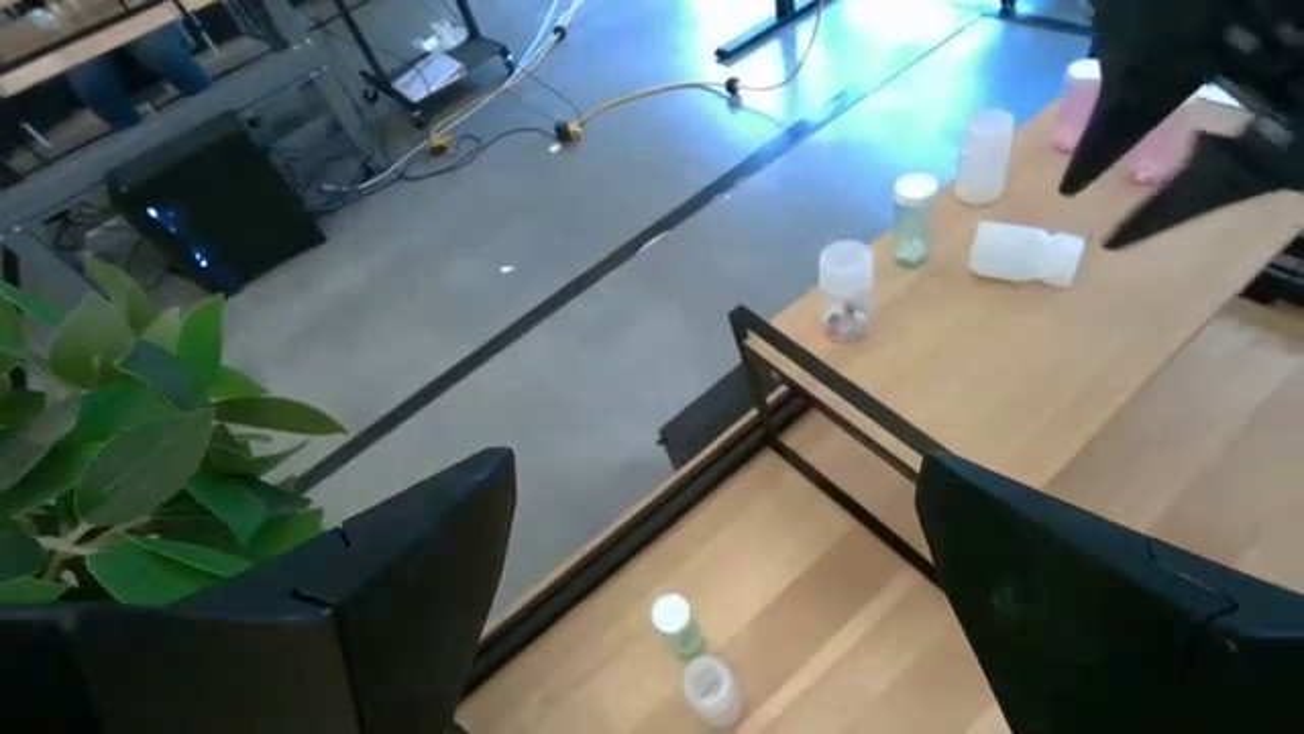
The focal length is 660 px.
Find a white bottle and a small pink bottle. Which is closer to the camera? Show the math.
White bottle: pixel (1015, 253), depth ≈ 42.7 cm
Small pink bottle: pixel (1080, 78), depth ≈ 48.3 cm
Depths: 42.7 < 48.3
Closer: white bottle
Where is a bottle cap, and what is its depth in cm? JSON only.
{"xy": [917, 186], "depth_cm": 42.2}
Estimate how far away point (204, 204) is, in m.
2.355
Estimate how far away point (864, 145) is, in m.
2.229
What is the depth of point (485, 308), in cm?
211.2
